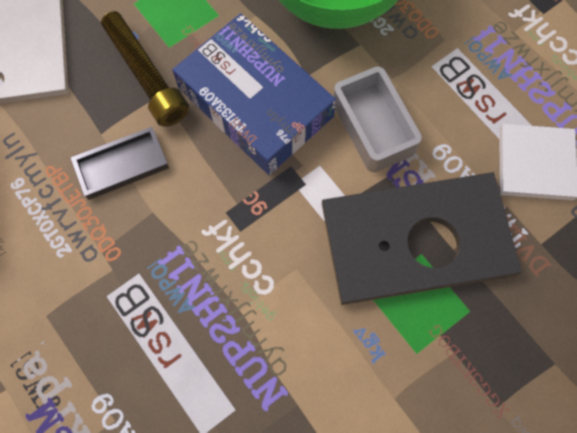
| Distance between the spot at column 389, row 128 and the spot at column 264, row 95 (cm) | 10.9 |
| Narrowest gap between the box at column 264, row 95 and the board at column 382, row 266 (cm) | 4.8 |
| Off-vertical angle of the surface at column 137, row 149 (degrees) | 90 |
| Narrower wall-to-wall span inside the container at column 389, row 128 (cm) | 3.6 |
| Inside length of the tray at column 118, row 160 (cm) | 6.5 |
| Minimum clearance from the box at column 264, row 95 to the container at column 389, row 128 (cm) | 0.4 |
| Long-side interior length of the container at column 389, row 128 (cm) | 6.7 |
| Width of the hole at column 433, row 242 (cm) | 4.1 |
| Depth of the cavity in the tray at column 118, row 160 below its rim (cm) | 0.8 |
